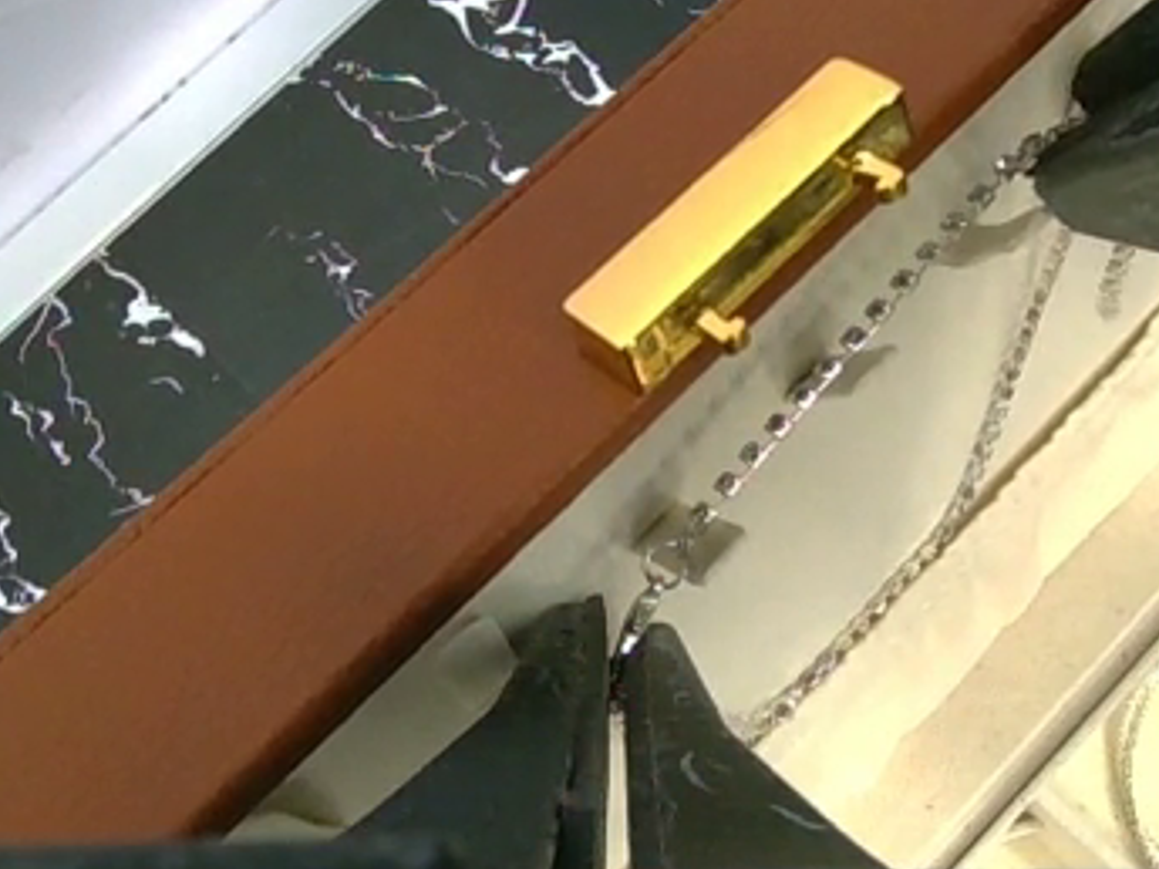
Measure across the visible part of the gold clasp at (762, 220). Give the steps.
Physical span ≈ 3.3 cm
Opposite edges: (606, 363), (900, 96)
Span in pixels = sqrt((900 - 606)^2 + (363 - 96)^2) = 397 px
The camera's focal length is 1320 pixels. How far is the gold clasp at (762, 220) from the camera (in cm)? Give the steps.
Depth = focal length * physical span / span in pixels = 1320 * 3.3 / 397 = 11.0 cm
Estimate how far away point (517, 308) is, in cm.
11.6
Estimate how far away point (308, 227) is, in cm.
36.0
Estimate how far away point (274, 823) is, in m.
0.112
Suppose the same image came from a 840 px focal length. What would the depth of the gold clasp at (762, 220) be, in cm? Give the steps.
Depth = focal length * physical span / span in pixels = 840 * 3.3 / 397 = 7.0 cm
